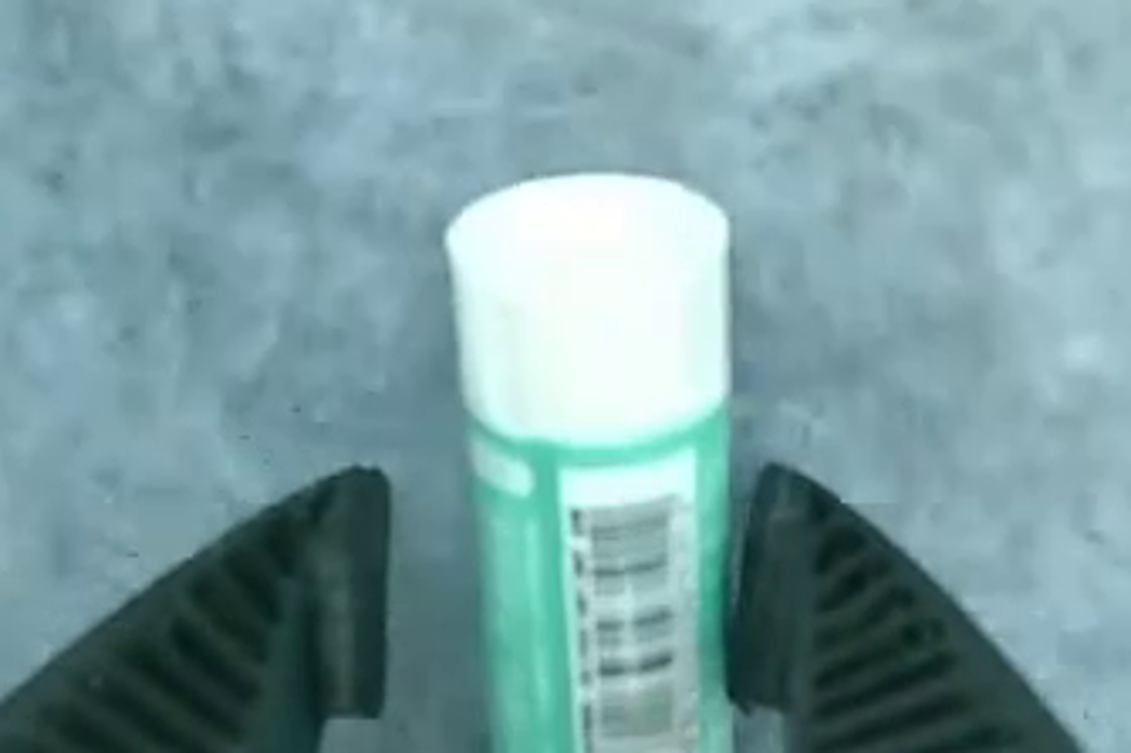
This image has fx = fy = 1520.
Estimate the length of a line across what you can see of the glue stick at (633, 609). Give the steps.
True span ≈ 1.7 cm
Endpoints: (483, 611), (719, 608)
Apparent span = √((719 - 483)² + (611 - 608)²) = 236 px
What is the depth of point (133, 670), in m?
0.100
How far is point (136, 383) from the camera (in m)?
0.124
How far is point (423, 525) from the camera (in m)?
0.128
